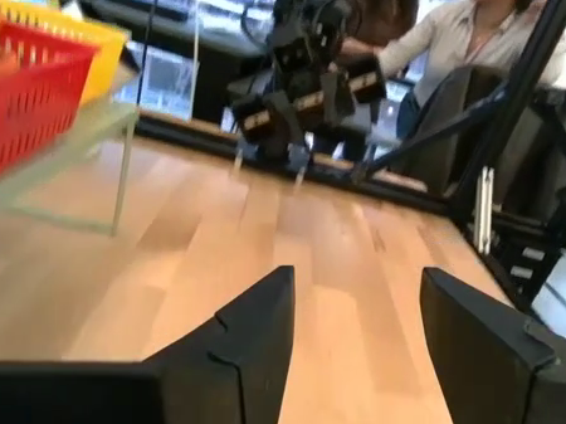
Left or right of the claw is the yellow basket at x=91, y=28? left
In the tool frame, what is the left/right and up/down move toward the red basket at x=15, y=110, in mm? left 154 millimeters, up 36 millimeters
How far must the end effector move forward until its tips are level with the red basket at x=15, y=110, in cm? 10.0 centimeters
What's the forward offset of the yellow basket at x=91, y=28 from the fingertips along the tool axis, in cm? 28.3 centimeters
